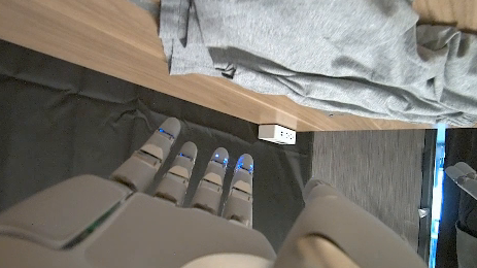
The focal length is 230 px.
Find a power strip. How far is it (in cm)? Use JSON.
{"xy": [277, 132], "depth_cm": 77.9}
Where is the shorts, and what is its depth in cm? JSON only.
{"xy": [308, 23], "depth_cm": 19.2}
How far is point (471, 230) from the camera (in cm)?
95.5
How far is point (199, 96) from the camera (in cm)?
54.1
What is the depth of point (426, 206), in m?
1.564
